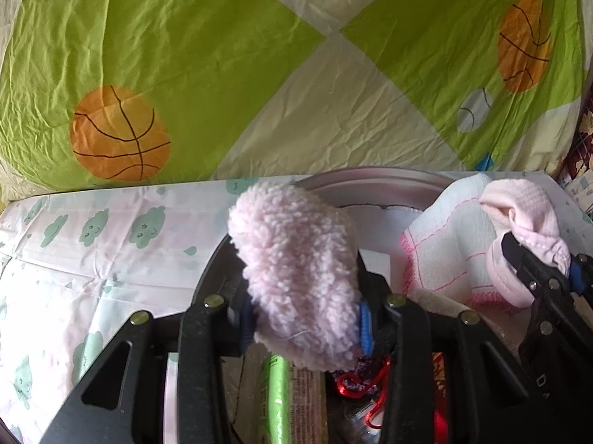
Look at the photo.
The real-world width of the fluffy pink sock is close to 4.0 centimeters.
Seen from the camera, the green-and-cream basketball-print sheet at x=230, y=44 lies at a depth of 19.4 centimeters.
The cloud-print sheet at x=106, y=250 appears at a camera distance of 21.6 centimeters.
